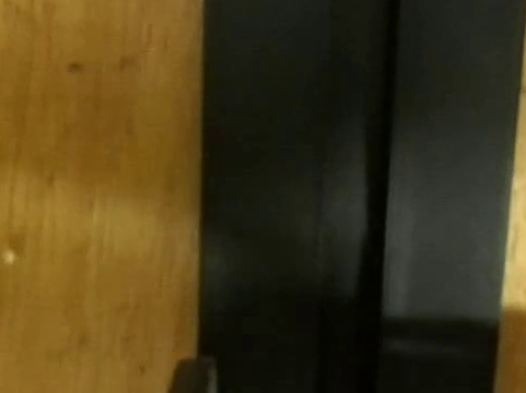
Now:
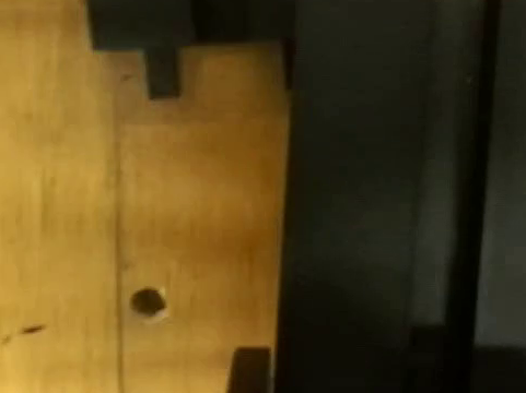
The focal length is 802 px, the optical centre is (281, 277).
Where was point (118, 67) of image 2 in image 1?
out of view
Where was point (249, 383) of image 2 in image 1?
on the gripper
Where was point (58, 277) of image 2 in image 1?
out of view
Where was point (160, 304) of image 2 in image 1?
out of view
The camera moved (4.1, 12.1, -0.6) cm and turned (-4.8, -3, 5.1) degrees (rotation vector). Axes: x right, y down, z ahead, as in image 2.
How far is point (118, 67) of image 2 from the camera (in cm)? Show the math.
Match in image 1: out of view, so can't triangulate
Estimated depth ≈ 20.7 cm
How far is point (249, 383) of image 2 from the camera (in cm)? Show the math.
Match in image 1: it moves with the camera, so can't triangulate
Estimated depth ≈ 14.2 cm
